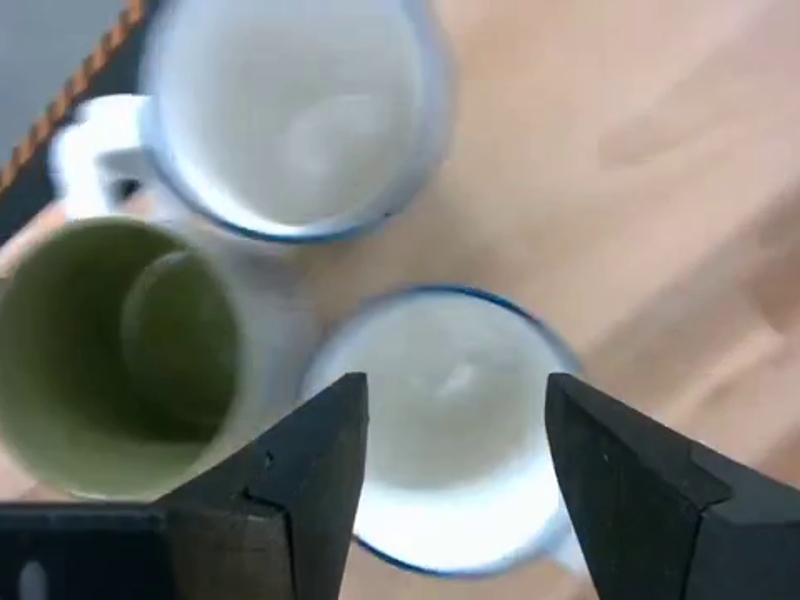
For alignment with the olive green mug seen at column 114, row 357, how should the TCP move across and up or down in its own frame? Left: 14.5 centimetres, down: 4.9 centimetres.
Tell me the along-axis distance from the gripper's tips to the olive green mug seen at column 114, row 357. 12.1 centimetres.
